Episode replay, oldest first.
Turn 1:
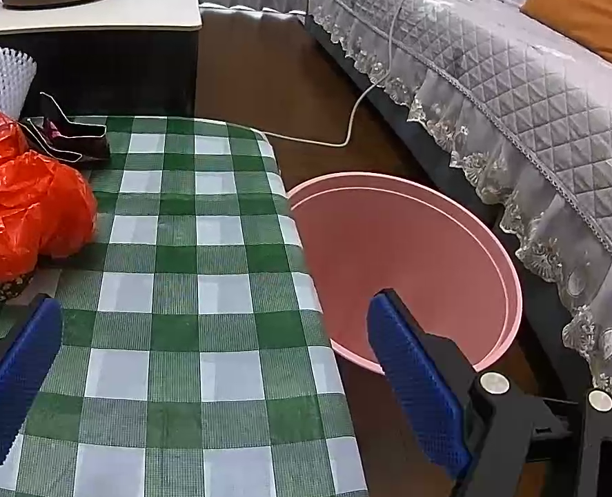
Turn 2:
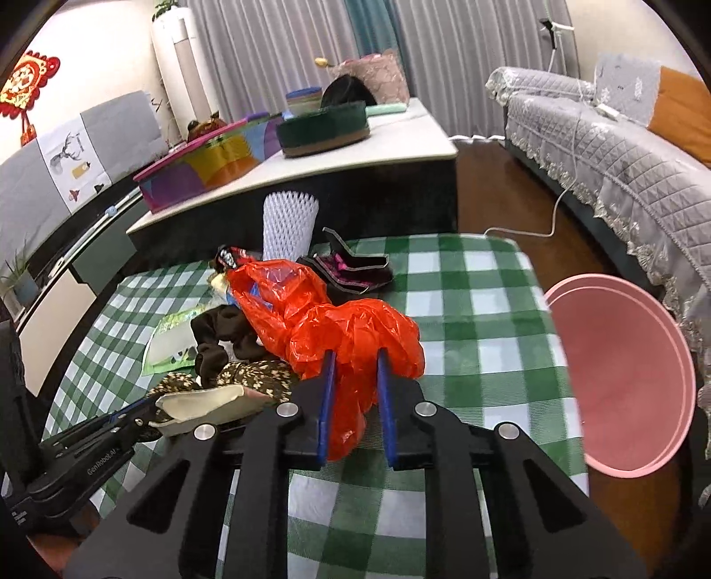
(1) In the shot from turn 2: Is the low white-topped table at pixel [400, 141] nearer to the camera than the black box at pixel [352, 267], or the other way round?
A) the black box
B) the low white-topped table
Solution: A)
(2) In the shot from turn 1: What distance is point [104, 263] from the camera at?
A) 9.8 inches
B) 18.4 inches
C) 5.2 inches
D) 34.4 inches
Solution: A)
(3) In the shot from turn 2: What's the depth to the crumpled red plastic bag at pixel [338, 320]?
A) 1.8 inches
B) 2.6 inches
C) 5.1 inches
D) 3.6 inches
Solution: C)
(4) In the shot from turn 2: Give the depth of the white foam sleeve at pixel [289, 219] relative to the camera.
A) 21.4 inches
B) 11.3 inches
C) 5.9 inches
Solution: B)
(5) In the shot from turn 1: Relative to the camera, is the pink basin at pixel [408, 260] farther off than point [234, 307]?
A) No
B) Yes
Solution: B)
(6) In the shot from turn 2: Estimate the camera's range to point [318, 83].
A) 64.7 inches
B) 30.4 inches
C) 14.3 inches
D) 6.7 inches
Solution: A)
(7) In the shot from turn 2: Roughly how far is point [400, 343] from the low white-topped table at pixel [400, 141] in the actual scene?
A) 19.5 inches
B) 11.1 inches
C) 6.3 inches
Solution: B)
